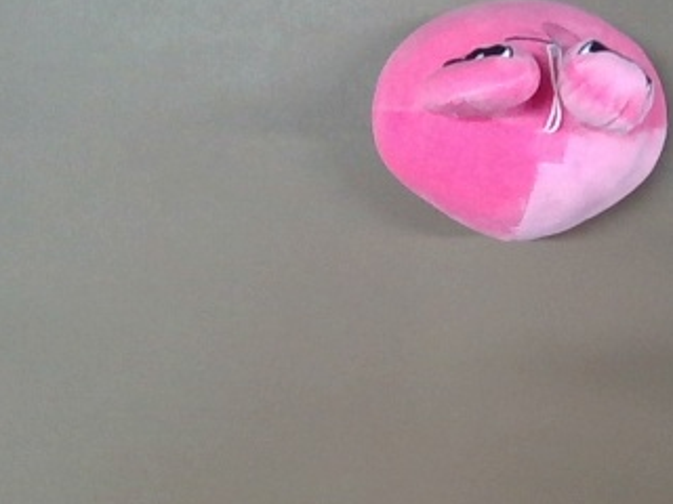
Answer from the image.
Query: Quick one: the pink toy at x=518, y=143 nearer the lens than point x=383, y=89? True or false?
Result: True.
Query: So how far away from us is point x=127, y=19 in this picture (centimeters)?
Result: Roughly 62.5 cm.
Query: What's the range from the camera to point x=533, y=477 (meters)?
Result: The depth is 0.623 m.
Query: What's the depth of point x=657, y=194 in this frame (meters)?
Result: The depth is 0.562 m.
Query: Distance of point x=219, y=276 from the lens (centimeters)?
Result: 64.8 cm.
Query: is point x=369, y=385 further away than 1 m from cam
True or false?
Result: False.
